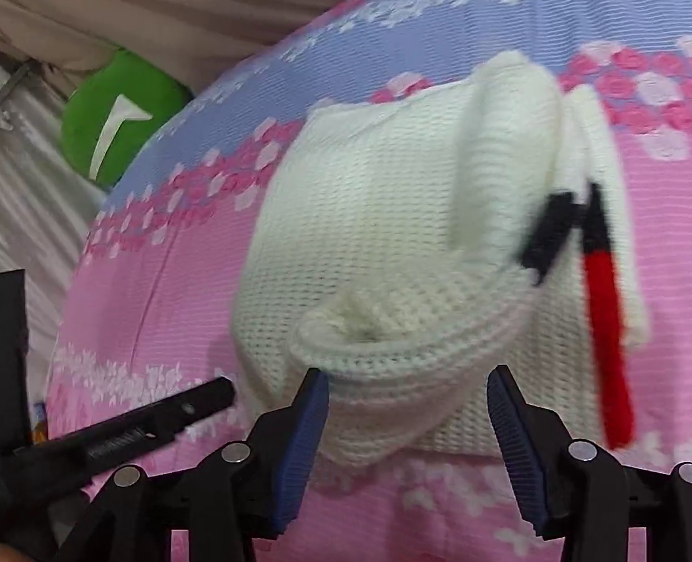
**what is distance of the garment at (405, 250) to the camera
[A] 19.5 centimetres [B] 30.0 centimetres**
A

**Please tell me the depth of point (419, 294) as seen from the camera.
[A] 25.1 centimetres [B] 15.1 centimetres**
B

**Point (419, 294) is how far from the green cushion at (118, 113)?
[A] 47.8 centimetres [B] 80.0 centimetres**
B

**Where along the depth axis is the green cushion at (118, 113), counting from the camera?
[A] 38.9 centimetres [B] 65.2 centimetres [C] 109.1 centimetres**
B

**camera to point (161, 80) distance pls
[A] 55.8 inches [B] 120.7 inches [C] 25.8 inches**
C

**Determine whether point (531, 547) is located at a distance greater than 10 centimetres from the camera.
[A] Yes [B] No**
A

